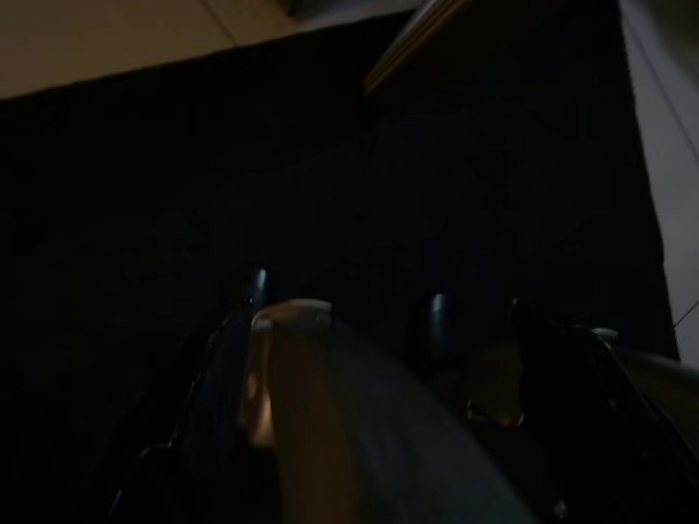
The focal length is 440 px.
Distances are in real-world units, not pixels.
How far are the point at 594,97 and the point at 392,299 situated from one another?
516 mm

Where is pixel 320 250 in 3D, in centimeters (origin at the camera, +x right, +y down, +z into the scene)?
(-3.9, -1.3, 59.8)

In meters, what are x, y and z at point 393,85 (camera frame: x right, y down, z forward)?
(0.062, -0.246, 0.614)

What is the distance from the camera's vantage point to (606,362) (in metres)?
0.078

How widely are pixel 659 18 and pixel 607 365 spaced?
96.2 cm

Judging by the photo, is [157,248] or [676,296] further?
[676,296]

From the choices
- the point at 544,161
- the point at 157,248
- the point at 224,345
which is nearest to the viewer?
the point at 224,345

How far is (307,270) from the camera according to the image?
1.942 feet

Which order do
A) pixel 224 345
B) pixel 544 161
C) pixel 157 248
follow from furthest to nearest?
pixel 544 161, pixel 157 248, pixel 224 345

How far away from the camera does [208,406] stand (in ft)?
0.242

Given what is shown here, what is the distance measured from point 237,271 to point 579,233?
587 mm

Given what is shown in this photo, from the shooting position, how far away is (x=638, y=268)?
2.624 feet

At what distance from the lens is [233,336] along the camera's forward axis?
3.57 inches

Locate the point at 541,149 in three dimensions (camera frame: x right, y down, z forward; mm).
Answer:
(326, -189, 740)

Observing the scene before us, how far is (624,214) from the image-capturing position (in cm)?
78.5

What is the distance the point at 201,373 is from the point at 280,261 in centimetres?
51.2

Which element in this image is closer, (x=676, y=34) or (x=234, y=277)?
(x=234, y=277)

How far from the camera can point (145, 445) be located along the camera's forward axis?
6.3cm

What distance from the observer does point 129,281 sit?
0.532 m

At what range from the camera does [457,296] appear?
677 mm

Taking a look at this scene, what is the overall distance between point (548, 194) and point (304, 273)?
45.1cm

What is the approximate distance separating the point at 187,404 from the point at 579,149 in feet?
2.749

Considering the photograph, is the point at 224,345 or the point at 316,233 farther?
the point at 316,233
